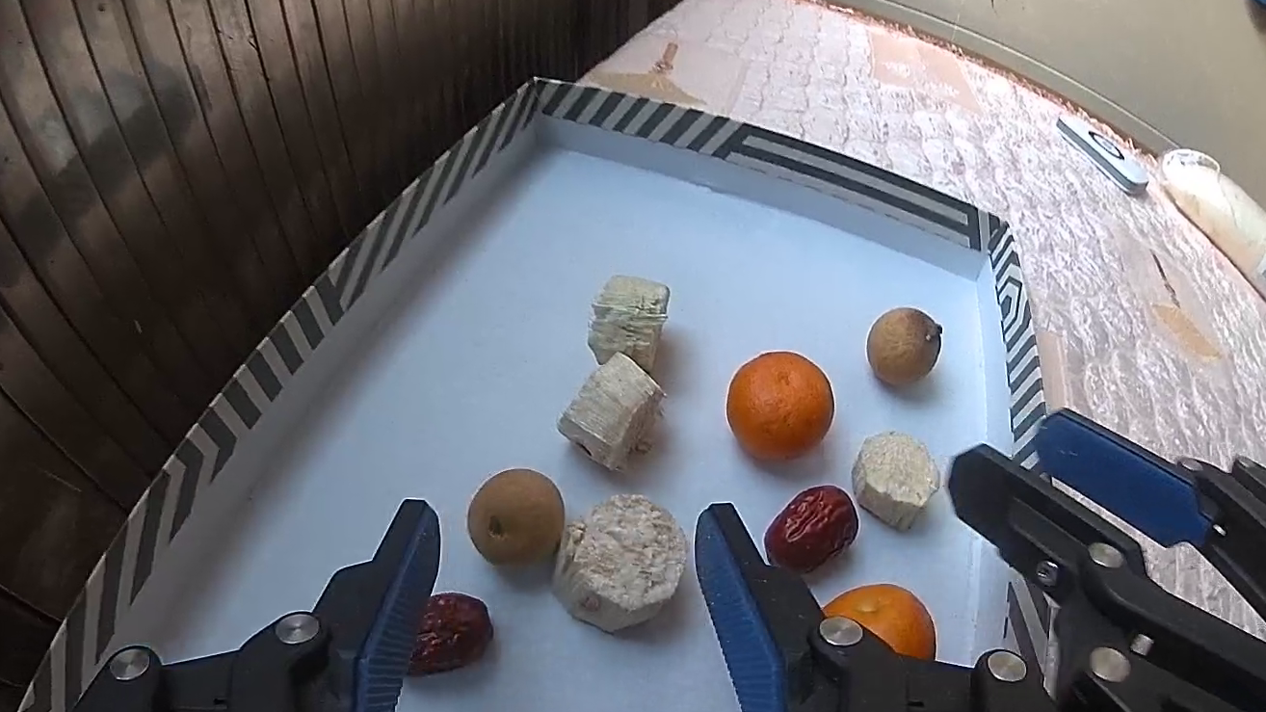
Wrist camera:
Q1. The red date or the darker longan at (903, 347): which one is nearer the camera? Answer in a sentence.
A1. The red date sits closer.

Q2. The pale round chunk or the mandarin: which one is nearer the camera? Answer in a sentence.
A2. The pale round chunk sits closer.

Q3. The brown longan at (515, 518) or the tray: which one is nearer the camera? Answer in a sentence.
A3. The brown longan sits closer.

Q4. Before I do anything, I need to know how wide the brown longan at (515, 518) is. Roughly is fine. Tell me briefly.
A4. Around 24mm across.

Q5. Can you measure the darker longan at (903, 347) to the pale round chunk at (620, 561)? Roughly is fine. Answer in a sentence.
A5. The distance is about 114mm.

